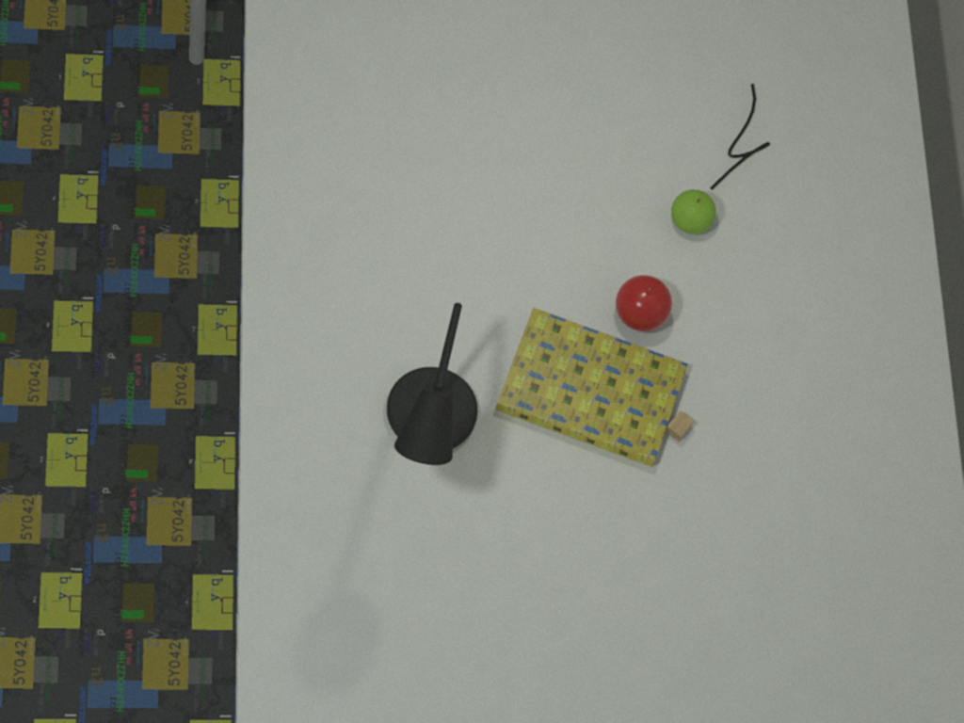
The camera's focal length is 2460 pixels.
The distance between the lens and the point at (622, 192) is 12.2 feet.
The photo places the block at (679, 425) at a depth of 11.6 feet.
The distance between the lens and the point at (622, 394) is 11.7 feet.
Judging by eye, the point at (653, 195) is 12.2 feet from the camera.
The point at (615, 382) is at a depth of 11.7 feet.
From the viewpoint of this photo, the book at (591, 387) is 11.7 feet away.
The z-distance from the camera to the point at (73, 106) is 15.0 feet.
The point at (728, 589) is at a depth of 11.4 feet.
